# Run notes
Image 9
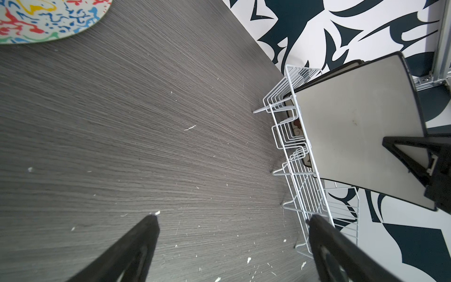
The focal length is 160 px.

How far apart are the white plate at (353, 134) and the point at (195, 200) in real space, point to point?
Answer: 0.308 meters
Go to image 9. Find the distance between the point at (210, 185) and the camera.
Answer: 0.254 meters
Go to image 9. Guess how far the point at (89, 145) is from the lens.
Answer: 0.158 meters
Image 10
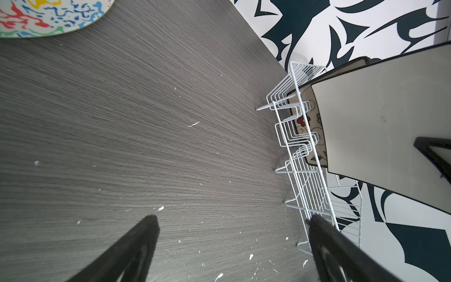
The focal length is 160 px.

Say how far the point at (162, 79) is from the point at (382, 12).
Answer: 0.593 meters
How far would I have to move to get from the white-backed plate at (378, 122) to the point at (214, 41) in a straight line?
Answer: 0.337 meters
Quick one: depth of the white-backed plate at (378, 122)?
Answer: 0.280 meters
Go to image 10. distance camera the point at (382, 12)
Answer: 0.424 meters
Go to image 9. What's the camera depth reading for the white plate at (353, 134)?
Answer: 0.301 meters
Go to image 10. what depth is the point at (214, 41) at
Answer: 0.320 meters
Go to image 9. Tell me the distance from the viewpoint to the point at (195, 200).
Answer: 0.229 meters
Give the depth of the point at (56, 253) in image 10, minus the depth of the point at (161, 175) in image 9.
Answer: -0.073 meters
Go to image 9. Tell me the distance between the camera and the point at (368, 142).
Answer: 0.285 meters
